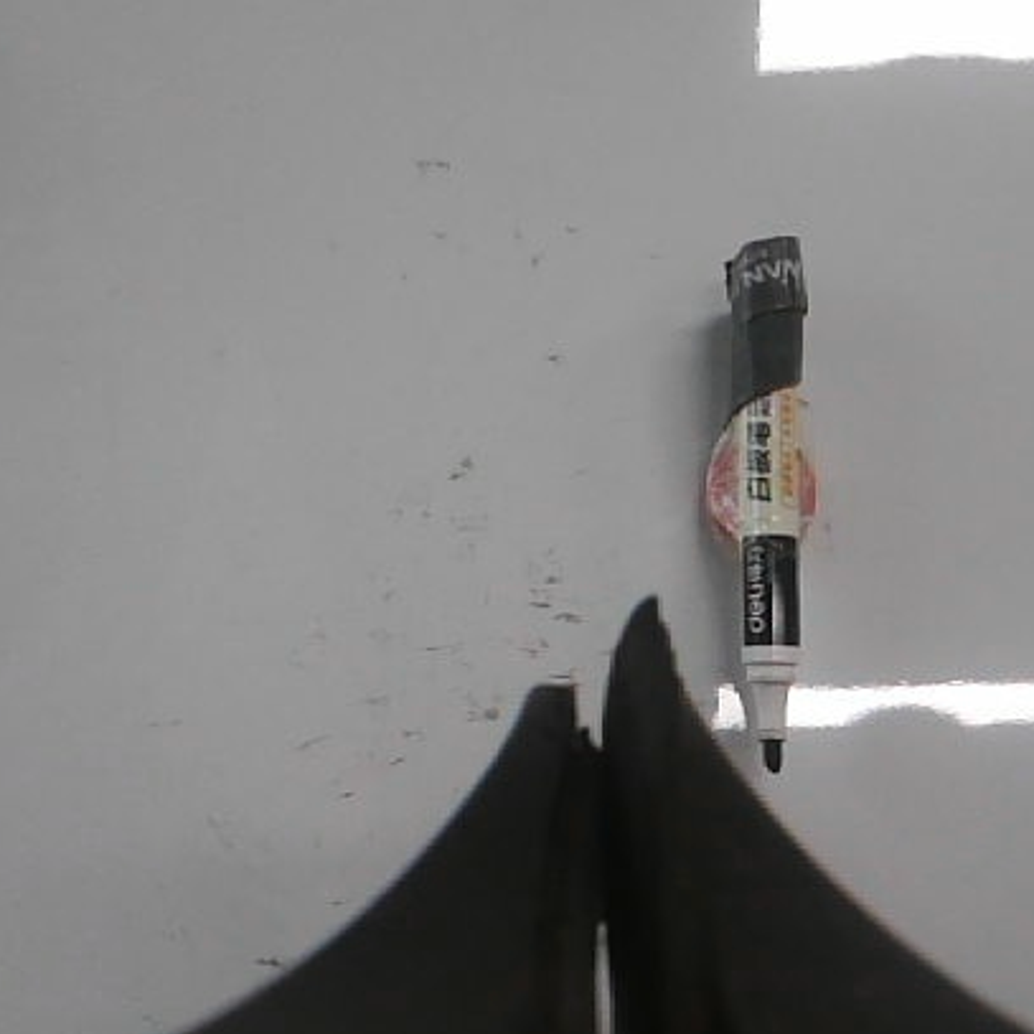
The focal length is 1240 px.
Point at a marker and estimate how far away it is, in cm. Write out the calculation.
Position in the image: (758, 478)
Edges: (760, 242), (760, 740)
Size in pixels = 740 - 242 = 498 px
True size ≈ 12.9 cm
Distance = focal length × true size / size in pixels = 1240 × 12.9 / 498 = 32.1 cm
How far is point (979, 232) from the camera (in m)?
0.359
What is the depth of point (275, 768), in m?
0.329
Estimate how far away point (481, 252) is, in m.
0.360
